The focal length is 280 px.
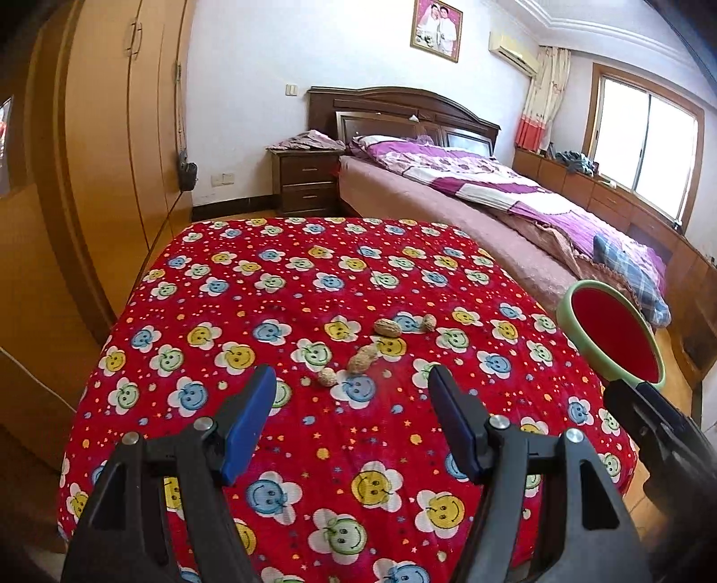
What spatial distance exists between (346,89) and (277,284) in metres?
2.07

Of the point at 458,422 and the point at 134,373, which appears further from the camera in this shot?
the point at 134,373

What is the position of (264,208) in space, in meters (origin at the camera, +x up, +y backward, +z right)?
(0.682, -1.981, -0.710)

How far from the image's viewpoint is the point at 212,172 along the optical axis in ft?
5.45

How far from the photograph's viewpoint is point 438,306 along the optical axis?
0.32m

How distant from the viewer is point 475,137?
2320 mm

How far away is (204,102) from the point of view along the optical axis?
1.32 metres

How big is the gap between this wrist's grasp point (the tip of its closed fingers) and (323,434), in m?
0.09

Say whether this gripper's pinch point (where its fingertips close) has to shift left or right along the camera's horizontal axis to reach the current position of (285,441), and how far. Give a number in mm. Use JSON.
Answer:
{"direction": "left", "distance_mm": 51}

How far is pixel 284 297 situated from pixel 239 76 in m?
1.96

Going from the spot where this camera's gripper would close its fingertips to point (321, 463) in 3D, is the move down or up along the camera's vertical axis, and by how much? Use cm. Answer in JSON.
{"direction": "down", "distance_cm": 8.1}

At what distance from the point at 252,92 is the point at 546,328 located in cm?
209.5

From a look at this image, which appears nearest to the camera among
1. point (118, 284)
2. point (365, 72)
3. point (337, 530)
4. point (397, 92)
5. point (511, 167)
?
point (337, 530)

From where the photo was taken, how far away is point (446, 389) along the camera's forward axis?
9.7 centimetres

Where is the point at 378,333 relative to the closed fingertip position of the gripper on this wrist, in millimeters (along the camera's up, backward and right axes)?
(-2, -146, 24)

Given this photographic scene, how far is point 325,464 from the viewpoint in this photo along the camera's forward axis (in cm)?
16.6

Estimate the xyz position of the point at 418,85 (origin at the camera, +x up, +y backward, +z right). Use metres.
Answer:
(1.852, -1.856, 0.553)

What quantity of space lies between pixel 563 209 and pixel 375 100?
1.61 metres

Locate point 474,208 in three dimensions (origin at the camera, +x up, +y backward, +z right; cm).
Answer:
(37.8, -106.0, 50.7)

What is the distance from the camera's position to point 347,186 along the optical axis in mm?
1650

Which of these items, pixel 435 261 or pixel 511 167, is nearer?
pixel 435 261

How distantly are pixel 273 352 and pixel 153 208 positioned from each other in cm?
99.5

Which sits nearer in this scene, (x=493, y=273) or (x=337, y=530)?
(x=337, y=530)

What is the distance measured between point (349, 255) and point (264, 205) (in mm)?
1848

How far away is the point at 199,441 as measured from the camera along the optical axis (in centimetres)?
6.2

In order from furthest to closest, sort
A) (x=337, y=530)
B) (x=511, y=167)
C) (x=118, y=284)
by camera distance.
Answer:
1. (x=511, y=167)
2. (x=118, y=284)
3. (x=337, y=530)

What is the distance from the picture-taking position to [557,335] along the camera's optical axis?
281mm
